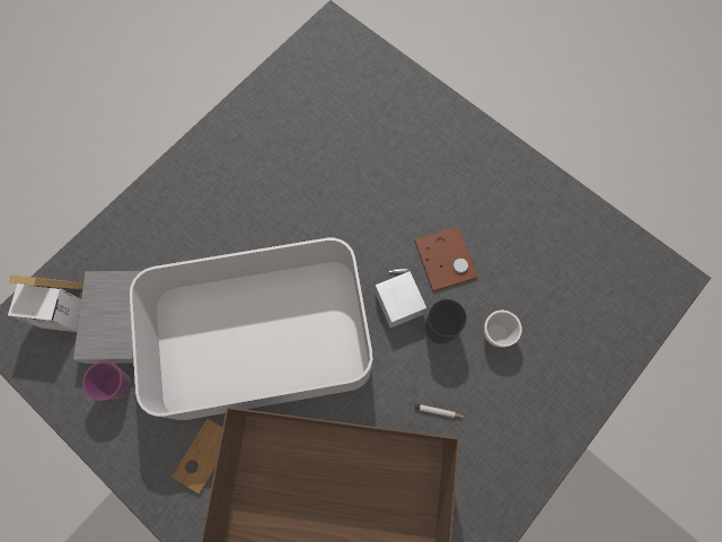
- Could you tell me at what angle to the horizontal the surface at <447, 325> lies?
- 0 degrees
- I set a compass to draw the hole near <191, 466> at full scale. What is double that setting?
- 2.4cm
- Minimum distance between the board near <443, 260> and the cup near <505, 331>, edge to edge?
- 9.0cm
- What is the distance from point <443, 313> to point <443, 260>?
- 11.0cm
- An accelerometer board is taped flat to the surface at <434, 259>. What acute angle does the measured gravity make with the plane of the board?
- 89 degrees
